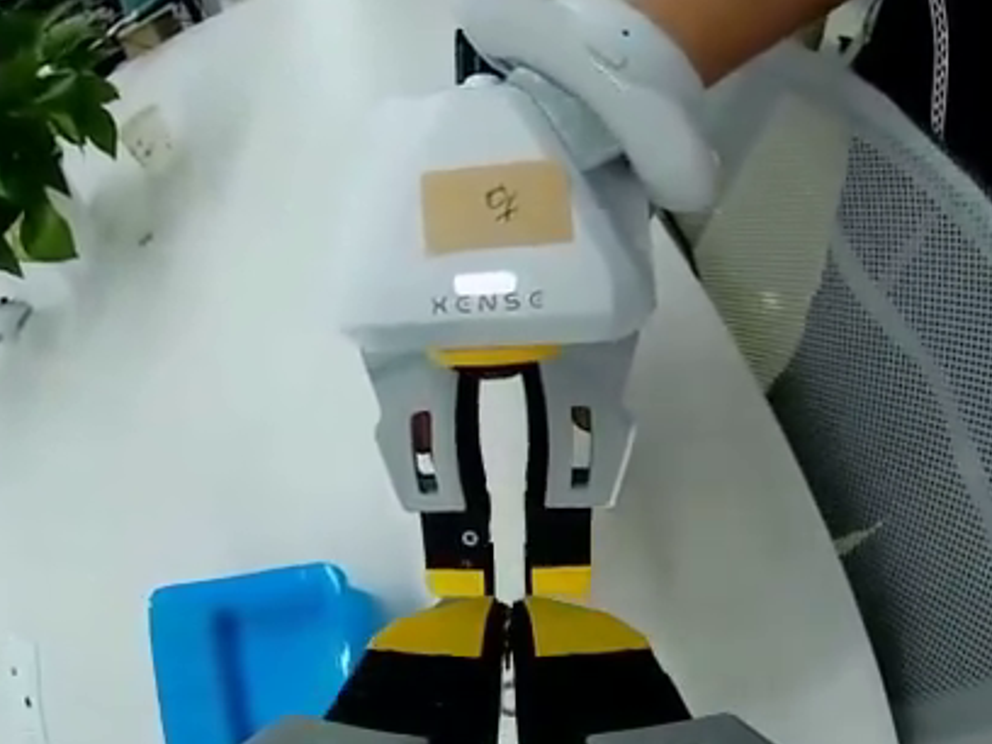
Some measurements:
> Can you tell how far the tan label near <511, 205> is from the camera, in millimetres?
83 mm.
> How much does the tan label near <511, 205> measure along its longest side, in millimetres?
25 mm.
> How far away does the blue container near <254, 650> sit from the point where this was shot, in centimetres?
23.3 cm.
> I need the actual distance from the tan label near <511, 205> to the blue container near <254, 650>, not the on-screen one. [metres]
0.279 m.
